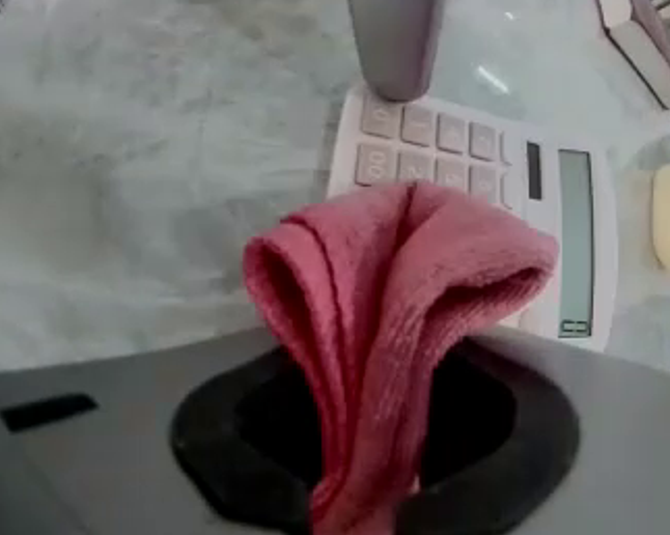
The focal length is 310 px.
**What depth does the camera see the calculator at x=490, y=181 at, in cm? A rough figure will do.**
13 cm.

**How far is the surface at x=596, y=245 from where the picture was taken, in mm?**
Close to 129 mm.

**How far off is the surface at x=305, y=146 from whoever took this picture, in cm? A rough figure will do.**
Around 12 cm.

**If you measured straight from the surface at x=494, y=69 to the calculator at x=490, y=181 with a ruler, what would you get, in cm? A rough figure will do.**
9 cm

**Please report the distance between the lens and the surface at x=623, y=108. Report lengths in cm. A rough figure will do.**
I'd say 22 cm.

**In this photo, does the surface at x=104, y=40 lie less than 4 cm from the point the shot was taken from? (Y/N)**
N.

